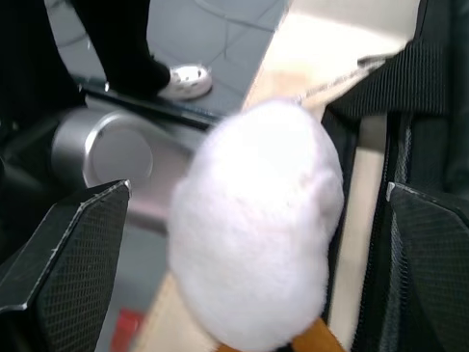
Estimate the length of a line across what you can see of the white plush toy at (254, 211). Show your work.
Real size ≈ 7.9 cm
Endpoints: (229, 347), (275, 99)
Apparent size = √((275 - 229)² + (347 - 99)²) = 252 px
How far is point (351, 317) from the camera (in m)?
0.131
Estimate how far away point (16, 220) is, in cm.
24.9
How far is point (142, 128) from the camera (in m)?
0.327
